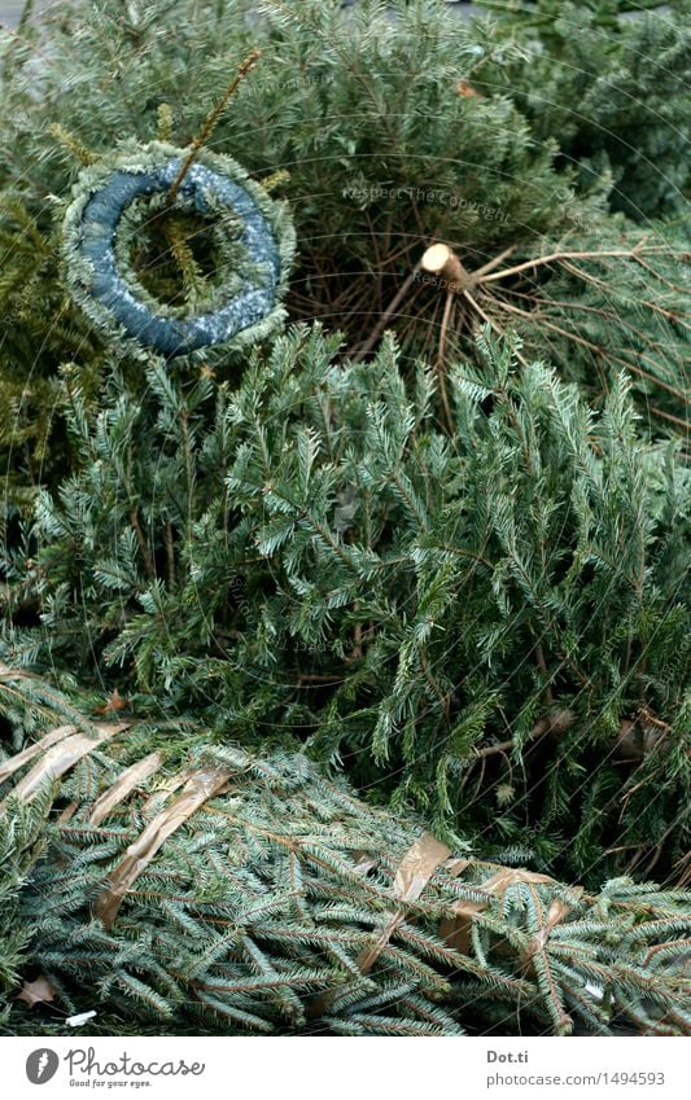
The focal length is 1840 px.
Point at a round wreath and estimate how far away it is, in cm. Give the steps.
Location: (234, 240)
Endpoints: (68, 211), (283, 289)
Apparent size = sqrt((283 - 68)^2 + (289 - 211)^2) = 229 px
Physical size: about 35.2 cm
Depth = focal length * physical size / apparent size = 1840 * 35.2 / 229 = 282.8 cm
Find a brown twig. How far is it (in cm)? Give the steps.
Location: (213, 122)
Endpoints: (169, 204), (256, 49)
Apparent size = sqrt((256 - 169)^2 + (204 - 49)^2) = 178 px
Physical size: about 26.7 cm
Depth = focal length * physical size / apparent size = 1840 * 26.7 / 178 = 276.0 cm
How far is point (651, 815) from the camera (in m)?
2.657
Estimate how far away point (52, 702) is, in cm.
265.9
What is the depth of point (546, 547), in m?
2.644
